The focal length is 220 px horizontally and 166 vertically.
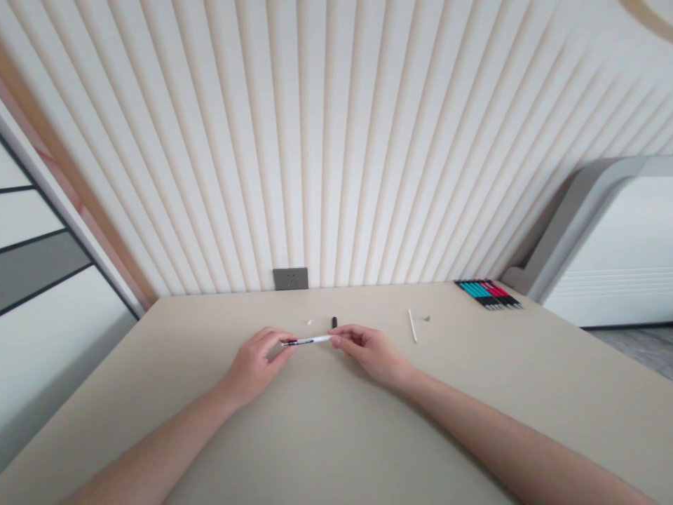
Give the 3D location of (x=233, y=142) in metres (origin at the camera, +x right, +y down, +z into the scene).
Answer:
(-0.174, -0.248, 0.352)

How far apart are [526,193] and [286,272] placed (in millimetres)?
594

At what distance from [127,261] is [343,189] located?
0.97 meters

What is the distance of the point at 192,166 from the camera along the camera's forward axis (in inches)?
14.21

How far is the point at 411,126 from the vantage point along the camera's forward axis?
993 millimetres

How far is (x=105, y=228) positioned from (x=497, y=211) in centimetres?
86.5

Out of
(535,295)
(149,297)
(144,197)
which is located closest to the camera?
(144,197)

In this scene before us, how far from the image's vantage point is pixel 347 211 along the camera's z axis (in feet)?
4.07

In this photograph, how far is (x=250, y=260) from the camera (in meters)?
0.52

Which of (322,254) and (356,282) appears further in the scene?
(356,282)

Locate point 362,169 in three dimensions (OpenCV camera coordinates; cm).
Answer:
(12.2, -54.0, 109.4)

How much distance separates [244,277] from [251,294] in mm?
69

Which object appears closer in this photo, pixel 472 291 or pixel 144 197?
pixel 144 197

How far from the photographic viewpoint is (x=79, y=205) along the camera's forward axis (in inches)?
14.53

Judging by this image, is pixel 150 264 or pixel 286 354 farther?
pixel 150 264

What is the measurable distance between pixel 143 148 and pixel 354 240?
3.681ft

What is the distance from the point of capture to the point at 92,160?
324 millimetres

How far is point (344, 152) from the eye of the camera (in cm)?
102.7

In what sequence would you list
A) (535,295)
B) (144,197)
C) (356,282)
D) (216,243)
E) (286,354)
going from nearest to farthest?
(286,354)
(144,197)
(216,243)
(535,295)
(356,282)

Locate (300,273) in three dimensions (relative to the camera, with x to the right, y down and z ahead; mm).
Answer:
(-92, 72, 560)

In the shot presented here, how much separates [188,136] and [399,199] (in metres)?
1.10

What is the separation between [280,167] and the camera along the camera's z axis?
39.25 inches

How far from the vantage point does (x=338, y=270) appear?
4.932 feet
